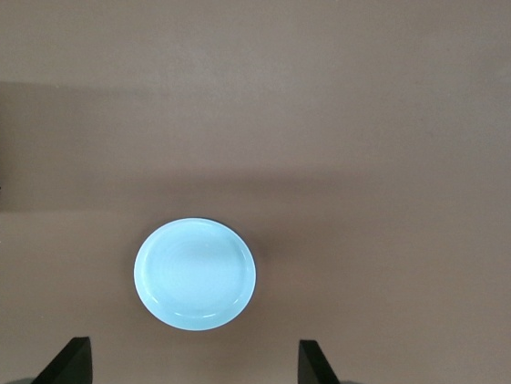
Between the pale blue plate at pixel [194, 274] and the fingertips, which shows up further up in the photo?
the pale blue plate at pixel [194, 274]
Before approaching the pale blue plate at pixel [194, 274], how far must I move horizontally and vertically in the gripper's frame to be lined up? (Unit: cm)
2.9 cm to the left, 7.1 cm down
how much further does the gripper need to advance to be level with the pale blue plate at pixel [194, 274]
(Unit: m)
0.389 m
